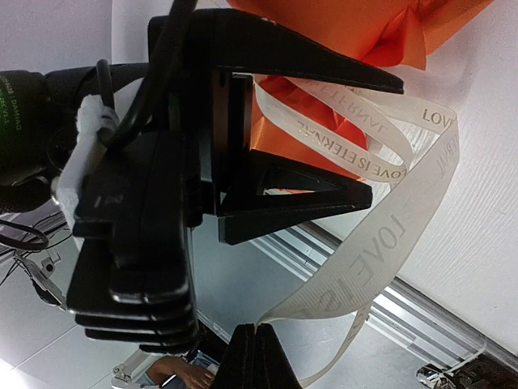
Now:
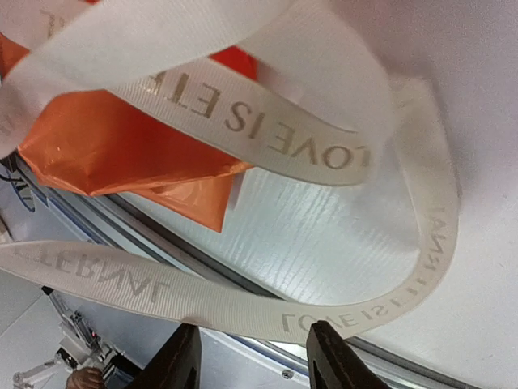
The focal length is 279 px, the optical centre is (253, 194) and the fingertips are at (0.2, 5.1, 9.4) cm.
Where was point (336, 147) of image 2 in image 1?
[395, 171]
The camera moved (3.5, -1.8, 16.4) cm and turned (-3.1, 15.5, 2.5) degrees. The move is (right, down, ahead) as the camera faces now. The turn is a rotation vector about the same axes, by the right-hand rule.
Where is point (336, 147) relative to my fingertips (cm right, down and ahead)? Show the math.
Same point in image 1: (395, 171)
Lens distortion: too large to triangulate
Depth ≈ 10.0 cm
Right of the camera ≈ 3.1 cm
Down from the camera ≈ -1.8 cm
Offset = (right, down, depth) − fingertips = (3.1, -1.8, 10.0) − (0.2, 5.1, 9.4) = (2.9, -6.9, 0.6) cm
Would the fingertips close on that exact spot? no
